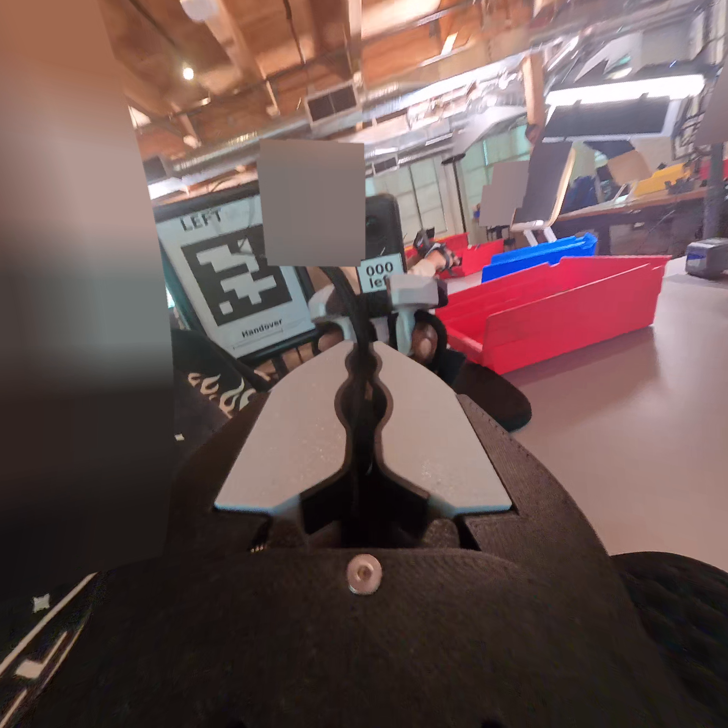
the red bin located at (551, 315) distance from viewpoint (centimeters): 43.8
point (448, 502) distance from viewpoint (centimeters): 6.5
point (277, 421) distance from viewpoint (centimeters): 8.5
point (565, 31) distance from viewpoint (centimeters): 376.1
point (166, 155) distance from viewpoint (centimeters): 435.4
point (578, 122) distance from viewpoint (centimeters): 71.2
